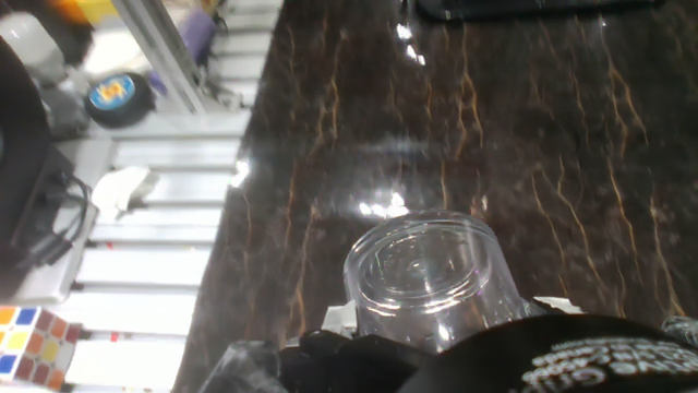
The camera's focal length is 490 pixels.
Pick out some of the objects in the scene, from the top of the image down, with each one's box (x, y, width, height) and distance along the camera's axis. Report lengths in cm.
1. purple object: [149, 8, 67, 87]; 60.3 cm
2. black round container: [84, 73, 71, 56]; 55.1 cm
3. crumpled white tissue: [92, 166, 67, 55]; 49.9 cm
4. black cable: [17, 172, 74, 97]; 46.1 cm
5. colorful puzzle cube: [0, 307, 81, 84]; 38.8 cm

